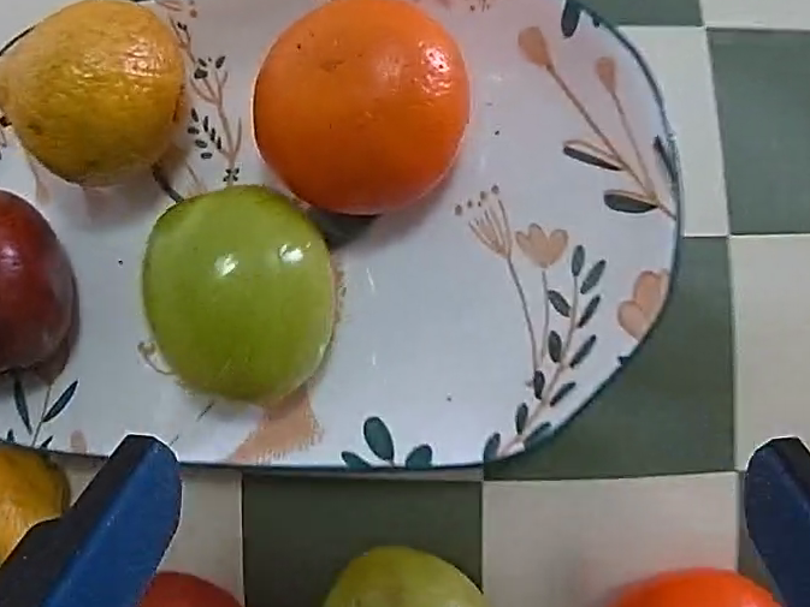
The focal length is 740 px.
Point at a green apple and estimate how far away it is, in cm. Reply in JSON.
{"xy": [240, 292], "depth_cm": 19.0}
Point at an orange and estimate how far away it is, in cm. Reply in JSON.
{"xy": [360, 103], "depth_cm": 19.2}
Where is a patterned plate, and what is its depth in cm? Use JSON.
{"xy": [562, 263], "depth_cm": 22.4}
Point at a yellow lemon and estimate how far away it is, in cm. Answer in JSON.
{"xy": [93, 103], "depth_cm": 19.6}
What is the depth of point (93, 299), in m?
0.24
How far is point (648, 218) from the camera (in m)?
0.21
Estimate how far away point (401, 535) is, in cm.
22.3
